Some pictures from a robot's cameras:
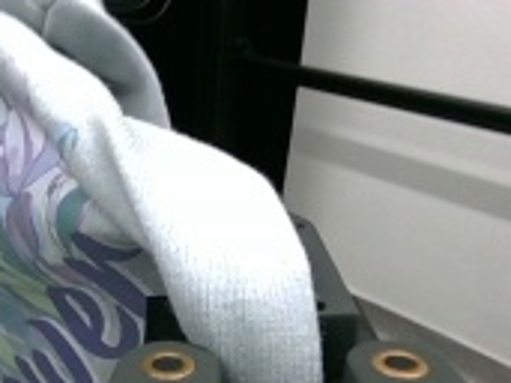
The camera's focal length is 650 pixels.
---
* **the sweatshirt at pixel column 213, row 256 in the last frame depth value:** 0.08m.
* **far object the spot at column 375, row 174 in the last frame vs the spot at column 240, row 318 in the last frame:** The spot at column 375, row 174 in the last frame.
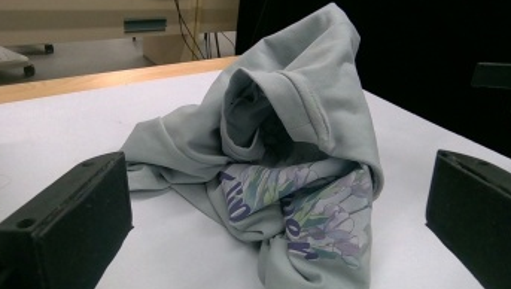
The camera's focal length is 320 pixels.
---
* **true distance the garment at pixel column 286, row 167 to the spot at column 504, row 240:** 0.18m.
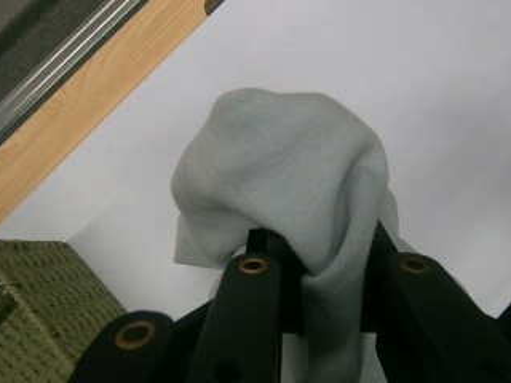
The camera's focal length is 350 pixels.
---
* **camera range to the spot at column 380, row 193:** 0.08m.
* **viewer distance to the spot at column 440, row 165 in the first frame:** 1.57m.
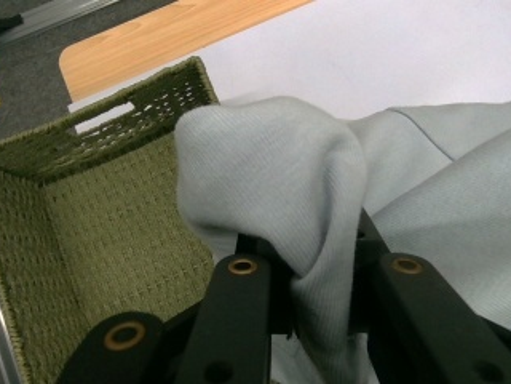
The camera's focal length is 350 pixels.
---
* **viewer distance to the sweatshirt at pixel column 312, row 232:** 0.08m.
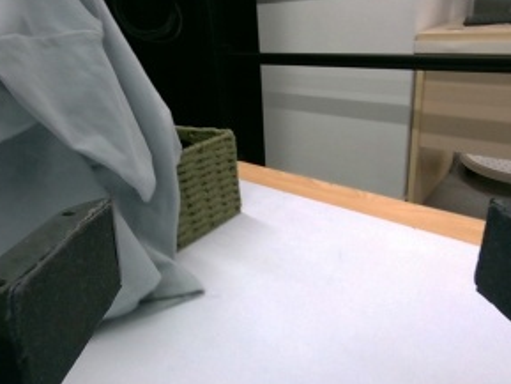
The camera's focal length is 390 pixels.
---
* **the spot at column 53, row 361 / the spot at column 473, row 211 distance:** 1.85m.
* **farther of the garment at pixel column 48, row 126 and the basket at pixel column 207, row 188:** The basket.
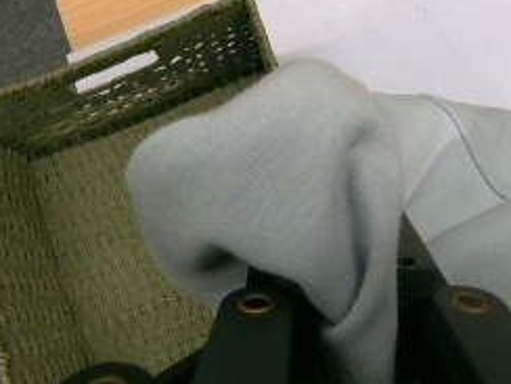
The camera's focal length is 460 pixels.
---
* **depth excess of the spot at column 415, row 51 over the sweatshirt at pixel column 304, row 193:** 0.36m.
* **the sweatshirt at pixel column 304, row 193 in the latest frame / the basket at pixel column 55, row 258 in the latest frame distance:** 0.41m.
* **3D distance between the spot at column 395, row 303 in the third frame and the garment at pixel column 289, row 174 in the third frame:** 0.03m.
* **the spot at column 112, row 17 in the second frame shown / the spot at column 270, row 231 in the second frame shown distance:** 1.39m.
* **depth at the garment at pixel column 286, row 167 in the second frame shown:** 0.25m.
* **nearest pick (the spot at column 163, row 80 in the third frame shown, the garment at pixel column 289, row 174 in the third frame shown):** The garment at pixel column 289, row 174 in the third frame shown.
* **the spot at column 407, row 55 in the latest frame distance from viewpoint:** 0.44m.
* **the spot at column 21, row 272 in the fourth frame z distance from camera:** 0.36m.
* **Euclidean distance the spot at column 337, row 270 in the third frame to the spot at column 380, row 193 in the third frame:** 0.02m.
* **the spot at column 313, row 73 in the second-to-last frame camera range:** 1.66m.
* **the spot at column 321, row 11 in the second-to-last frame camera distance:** 1.51m.
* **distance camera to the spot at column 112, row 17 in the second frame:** 1.34m.
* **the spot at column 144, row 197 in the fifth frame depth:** 0.32m.
